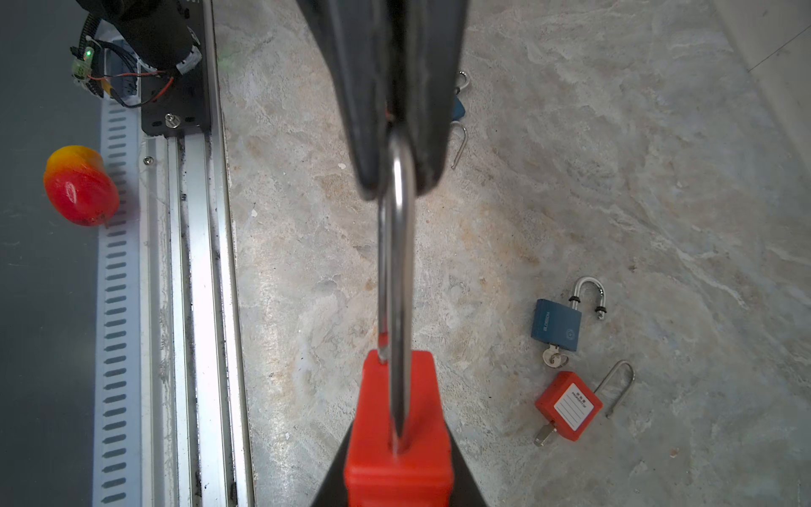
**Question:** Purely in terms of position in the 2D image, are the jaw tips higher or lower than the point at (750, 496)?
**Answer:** The jaw tips are higher in the 2D image.

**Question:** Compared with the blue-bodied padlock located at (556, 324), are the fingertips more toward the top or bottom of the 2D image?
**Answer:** The fingertips are nearer the bottom of the 2D image than the blue-bodied padlock located at (556, 324).

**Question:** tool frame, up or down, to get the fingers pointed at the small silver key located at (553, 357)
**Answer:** It's down in the gripper's frame.

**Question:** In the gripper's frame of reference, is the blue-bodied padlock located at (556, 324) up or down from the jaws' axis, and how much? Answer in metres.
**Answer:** You'd move 0.087 m down.

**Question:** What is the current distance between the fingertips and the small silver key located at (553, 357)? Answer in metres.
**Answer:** About 0.265 m straight-line.

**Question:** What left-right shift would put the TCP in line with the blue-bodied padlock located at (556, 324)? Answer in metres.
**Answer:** I'd say 0.172 m right.

